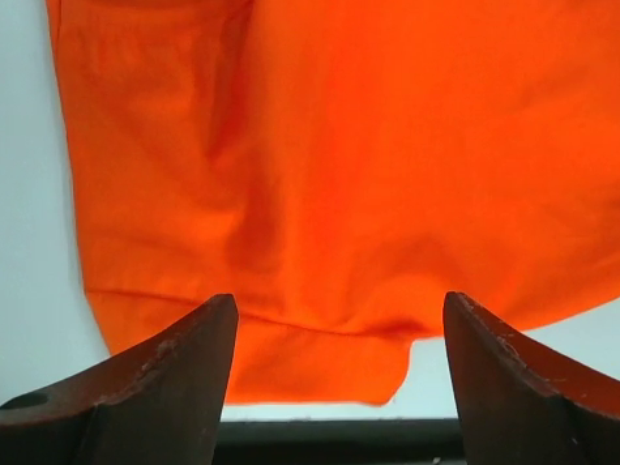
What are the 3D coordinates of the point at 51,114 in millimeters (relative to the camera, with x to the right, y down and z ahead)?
(-117, -53, 239)

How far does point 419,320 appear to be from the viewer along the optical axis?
0.969ft

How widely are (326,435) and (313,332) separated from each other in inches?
3.82

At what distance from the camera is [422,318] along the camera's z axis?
0.296 meters

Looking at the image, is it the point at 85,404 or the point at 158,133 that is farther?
the point at 158,133

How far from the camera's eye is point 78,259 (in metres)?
0.262

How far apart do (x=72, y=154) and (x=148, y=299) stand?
0.254 feet

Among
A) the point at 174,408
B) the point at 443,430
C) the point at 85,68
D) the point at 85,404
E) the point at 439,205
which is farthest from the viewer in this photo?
the point at 443,430

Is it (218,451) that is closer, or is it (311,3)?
(311,3)

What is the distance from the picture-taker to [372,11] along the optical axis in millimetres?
242

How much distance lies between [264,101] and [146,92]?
0.053 meters

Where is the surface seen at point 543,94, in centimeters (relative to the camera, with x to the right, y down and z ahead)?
(13.0, -7.6, 27.5)

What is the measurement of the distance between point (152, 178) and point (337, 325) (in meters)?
0.121

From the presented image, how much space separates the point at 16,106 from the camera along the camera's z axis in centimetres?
23.6

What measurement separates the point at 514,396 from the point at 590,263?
0.275m

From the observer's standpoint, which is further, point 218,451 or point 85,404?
point 218,451

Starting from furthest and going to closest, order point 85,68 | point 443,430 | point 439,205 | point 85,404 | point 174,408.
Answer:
point 443,430, point 439,205, point 85,68, point 174,408, point 85,404

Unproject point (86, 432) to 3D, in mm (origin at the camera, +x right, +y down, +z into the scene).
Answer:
(-28, 25, 65)

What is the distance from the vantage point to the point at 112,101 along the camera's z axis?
0.239 m

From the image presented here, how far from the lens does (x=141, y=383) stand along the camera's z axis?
0.085m

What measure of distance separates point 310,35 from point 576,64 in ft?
0.493

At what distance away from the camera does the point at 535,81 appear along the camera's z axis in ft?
0.890

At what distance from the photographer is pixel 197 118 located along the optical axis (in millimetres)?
246
